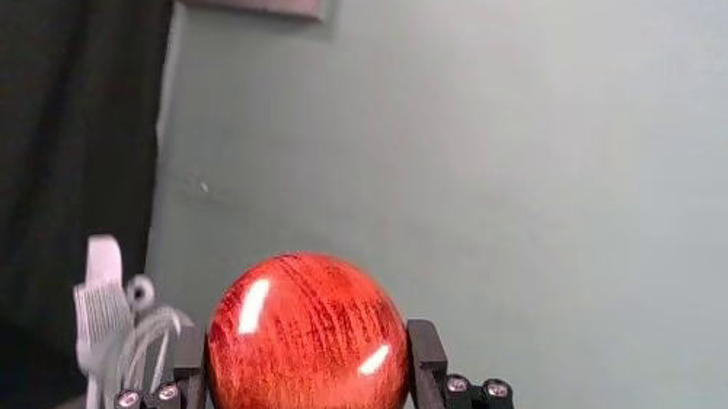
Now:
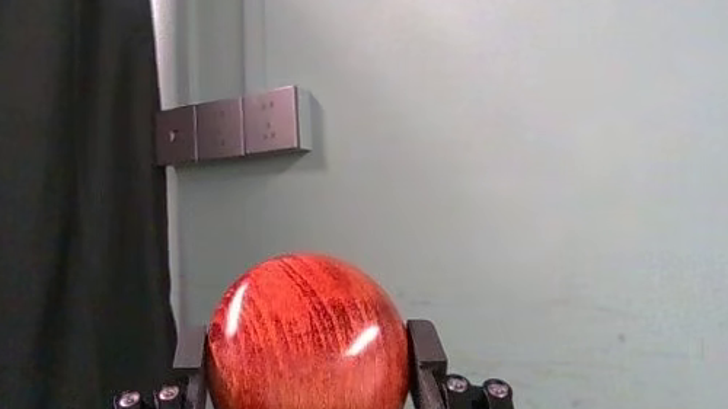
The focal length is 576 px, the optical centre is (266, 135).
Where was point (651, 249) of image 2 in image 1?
[588, 170]
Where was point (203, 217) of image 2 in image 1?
[203, 58]
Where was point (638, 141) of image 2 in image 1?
[611, 82]
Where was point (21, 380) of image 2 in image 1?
[17, 168]
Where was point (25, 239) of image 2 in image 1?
[38, 42]
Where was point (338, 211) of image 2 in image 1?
[334, 81]
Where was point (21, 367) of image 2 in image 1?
[18, 157]
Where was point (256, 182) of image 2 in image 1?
[263, 38]
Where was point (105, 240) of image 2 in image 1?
[110, 60]
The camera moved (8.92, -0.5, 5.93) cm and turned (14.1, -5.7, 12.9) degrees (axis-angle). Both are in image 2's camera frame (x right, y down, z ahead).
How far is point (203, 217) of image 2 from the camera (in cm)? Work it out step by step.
Same point in image 1: (203, 58)
Lens distortion: small
Without the rotation = (203, 58) rotated by (-14.1, 5.7, -12.9) degrees = (261, 209)
Parallax in x = 261 - 203 = 58 px
Pixels from centre = 261 - 266 = -5 px
Depth = (focal length * move right - pixels from centre * move ahead) / parallax = (576 * 8.92 - (-5) * 5.93) / 58 = (5137.92 - (-29.65)) / 58 = 5167.57 / 58 = 89.1 cm
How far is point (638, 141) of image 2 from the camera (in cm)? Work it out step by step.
Same point in image 1: (611, 82)
Lens distortion: small
Without the rotation = (611, 82) rotated by (-14.1, 5.7, -12.9) degrees = (684, 137)
Parallax in x = 684 - 638 = 46 px
Pixels from centre = 684 - 266 = 418 px
Depth = (focal length * move right - pixels from centre * move ahead) / parallax = (576 * 8.92 - 418 * 5.93) / 46 = (5137.92 - 2478.74) / 46 = 2659.18 / 46 = 57.8 cm
